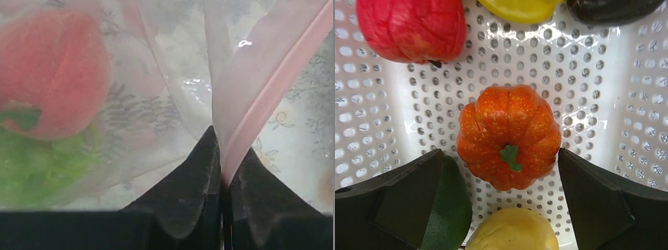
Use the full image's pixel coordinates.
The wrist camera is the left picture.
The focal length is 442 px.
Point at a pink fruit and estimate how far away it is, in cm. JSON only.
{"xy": [41, 70], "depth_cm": 27.6}
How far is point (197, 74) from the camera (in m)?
0.304
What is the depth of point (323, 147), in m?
0.371
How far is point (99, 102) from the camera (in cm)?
29.2
